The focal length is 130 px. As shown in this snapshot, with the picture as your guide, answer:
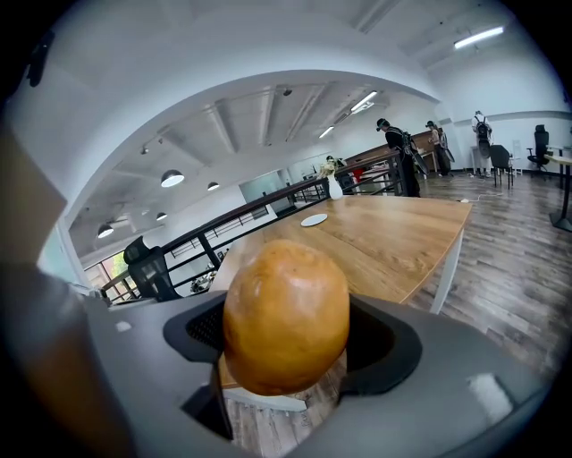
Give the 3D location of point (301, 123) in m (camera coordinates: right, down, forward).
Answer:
(0.661, -4.408, 5.001)

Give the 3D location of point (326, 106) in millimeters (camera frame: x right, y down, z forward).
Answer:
(1504, -4448, 3964)

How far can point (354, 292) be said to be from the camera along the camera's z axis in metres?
0.249

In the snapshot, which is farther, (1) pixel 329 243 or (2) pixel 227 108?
(2) pixel 227 108

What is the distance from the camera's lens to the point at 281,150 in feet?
21.765

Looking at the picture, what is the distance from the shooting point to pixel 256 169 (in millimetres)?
6600

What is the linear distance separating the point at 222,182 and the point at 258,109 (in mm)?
3840

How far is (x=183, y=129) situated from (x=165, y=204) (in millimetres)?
4375

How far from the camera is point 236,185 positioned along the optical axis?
6526 millimetres

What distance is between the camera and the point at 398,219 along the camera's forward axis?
42.0 centimetres

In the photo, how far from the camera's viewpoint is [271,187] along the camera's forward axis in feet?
23.376

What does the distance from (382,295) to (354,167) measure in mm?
1449

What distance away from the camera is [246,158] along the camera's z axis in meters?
6.356

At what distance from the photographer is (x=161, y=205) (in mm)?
5369

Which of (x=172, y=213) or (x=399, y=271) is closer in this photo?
(x=399, y=271)

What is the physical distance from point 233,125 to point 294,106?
225.4cm

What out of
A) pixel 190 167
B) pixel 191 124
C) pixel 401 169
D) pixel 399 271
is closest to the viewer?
pixel 399 271
